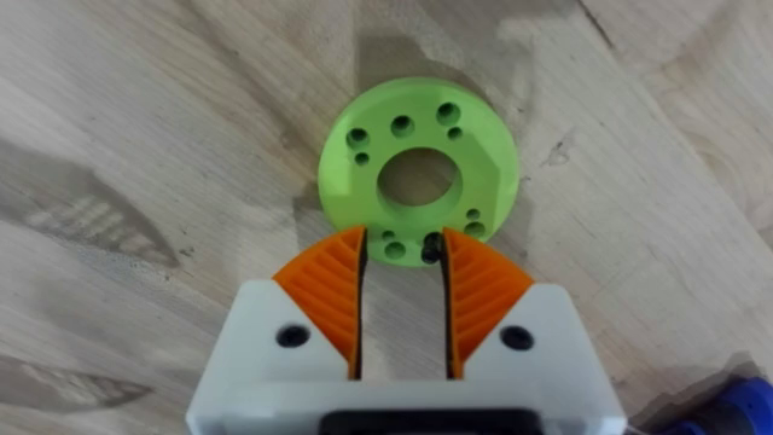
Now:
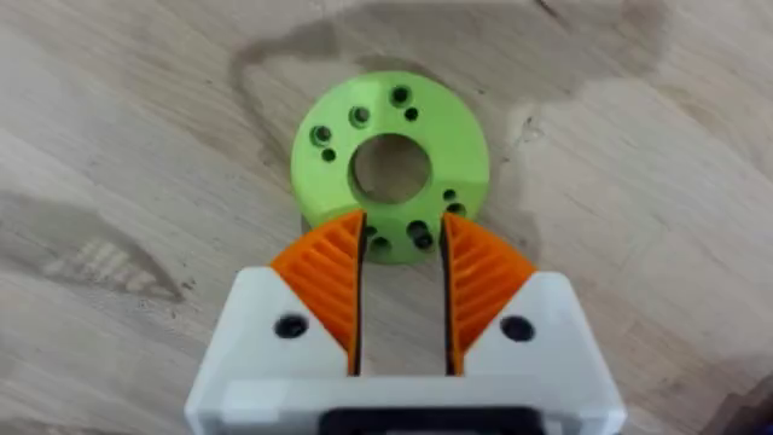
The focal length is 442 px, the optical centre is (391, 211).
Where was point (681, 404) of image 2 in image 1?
[618, 397]
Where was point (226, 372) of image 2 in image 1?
on the gripper
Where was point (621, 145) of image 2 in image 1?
[636, 181]
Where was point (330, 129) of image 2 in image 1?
[368, 133]
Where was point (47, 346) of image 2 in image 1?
[29, 292]
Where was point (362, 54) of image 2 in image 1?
[407, 52]
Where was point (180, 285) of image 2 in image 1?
[178, 251]
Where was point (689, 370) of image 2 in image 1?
[633, 373]
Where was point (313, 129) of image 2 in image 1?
[351, 131]
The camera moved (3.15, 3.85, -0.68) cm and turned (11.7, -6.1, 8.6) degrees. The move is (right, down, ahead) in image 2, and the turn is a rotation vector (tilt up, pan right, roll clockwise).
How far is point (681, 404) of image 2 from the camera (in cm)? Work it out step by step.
In image 1: (618, 397)
Lens distortion: small
Without the rotation = (618, 397) rotated by (-11.7, 6.1, -8.6) degrees = (751, 485)
Shift in y = 485 - 404 = 81 px
Pixels from centre = 485 - 211 = 274 px
Depth = (focal length * move down - pixels from centre * move ahead) / shift = (442 * 3.85 - 274 * (-0.68)) / 81 = (1701.7 - (-186.32)) / 81 = 1888.02 / 81 = 23.3 cm
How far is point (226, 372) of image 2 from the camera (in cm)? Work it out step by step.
In image 1: it moves with the camera, so can't triangulate
Depth: about 11.7 cm
